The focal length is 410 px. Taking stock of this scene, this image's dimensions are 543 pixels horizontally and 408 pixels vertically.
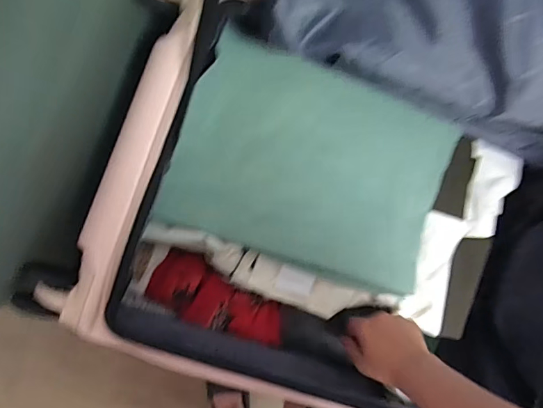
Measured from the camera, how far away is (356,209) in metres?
0.56

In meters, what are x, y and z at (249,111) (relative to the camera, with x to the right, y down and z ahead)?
(-0.027, -0.121, 0.539)

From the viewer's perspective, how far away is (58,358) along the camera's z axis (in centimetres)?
107.8

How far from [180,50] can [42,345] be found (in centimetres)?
93.9

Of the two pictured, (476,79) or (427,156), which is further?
(427,156)

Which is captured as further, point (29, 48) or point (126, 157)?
point (126, 157)

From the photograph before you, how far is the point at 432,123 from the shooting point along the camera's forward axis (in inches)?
22.16

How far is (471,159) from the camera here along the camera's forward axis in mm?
595

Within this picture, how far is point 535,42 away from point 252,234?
382 mm

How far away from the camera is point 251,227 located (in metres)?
0.54

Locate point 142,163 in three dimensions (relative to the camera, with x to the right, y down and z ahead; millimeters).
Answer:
(-134, -42, 439)

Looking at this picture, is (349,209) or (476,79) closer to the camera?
(476,79)

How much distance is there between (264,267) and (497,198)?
0.36 meters

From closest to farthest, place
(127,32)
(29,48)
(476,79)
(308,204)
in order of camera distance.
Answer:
(29,48) < (476,79) < (127,32) < (308,204)

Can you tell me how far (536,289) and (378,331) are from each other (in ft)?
0.78

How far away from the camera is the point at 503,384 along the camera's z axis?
1.806ft

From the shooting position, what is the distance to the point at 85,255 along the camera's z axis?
441 mm

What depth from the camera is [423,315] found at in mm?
578

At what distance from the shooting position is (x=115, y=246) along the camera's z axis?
0.43 meters

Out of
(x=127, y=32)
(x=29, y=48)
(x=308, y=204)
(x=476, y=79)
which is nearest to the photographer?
(x=29, y=48)

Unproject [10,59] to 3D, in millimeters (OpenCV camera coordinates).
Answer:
(-231, -128, 383)

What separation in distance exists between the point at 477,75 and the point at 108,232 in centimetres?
42.4

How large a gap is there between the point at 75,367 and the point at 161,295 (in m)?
0.68
